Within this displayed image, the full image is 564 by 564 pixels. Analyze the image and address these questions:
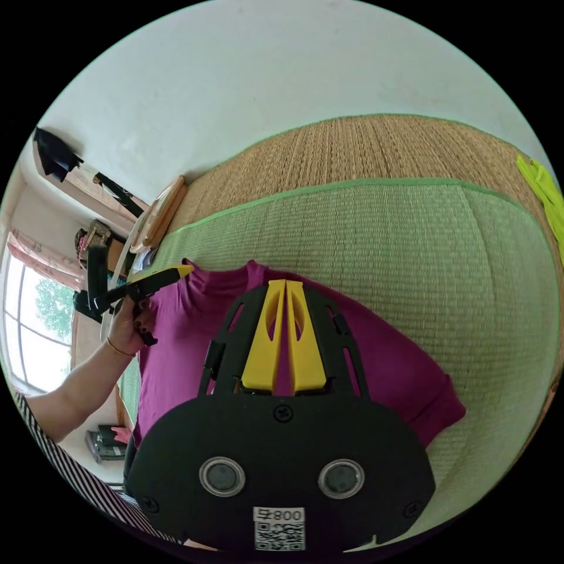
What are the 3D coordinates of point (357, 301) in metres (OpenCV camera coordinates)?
(0.072, 0.015, 0.152)

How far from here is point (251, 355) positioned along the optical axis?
0.069m

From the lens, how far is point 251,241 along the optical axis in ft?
0.807

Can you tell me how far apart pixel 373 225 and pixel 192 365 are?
32.4 cm

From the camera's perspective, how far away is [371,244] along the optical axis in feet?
0.523

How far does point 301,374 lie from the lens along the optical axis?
0.062 metres

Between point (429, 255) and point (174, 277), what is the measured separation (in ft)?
1.191

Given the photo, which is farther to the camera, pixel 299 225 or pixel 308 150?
pixel 308 150

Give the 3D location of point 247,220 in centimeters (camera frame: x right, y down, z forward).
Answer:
(-6.3, -11.3, 26.8)

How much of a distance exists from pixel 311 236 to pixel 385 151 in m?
0.199

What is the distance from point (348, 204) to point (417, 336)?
17.0 centimetres

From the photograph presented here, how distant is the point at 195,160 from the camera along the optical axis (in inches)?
17.69

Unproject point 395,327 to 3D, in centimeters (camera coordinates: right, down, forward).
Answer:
(10.2, 3.8, 12.7)

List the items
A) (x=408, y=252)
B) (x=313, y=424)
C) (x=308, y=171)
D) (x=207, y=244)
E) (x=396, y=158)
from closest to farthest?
(x=313, y=424) → (x=408, y=252) → (x=396, y=158) → (x=308, y=171) → (x=207, y=244)

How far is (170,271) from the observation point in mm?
245

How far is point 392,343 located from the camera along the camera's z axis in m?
0.120

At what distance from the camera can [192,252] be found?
0.332m

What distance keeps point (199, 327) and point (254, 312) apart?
20.3 cm

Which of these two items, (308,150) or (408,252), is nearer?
(408,252)

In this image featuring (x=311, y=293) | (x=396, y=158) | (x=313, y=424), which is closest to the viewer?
(x=313, y=424)

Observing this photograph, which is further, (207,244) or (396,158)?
(207,244)

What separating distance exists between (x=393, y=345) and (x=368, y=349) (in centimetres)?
2.3

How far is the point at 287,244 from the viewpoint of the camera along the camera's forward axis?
21.3 centimetres
